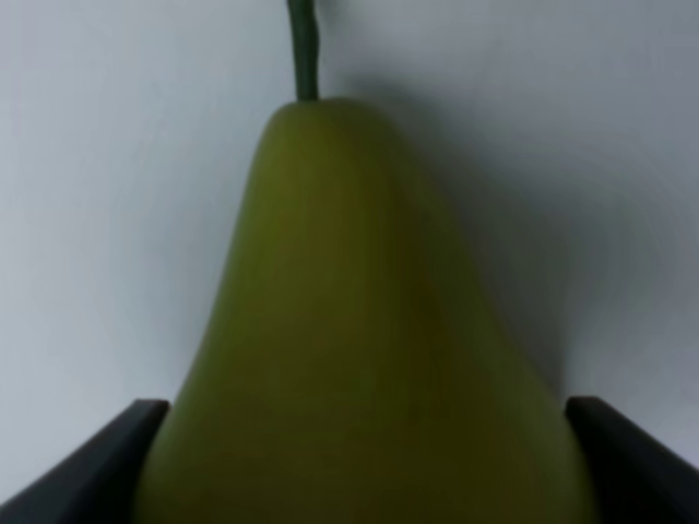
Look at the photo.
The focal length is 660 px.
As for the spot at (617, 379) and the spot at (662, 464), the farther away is the spot at (617, 379).
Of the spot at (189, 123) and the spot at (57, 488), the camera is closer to the spot at (57, 488).
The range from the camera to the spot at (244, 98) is 116 millimeters.
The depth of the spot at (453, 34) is 110 millimeters.
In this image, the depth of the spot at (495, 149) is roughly 116 millimeters.
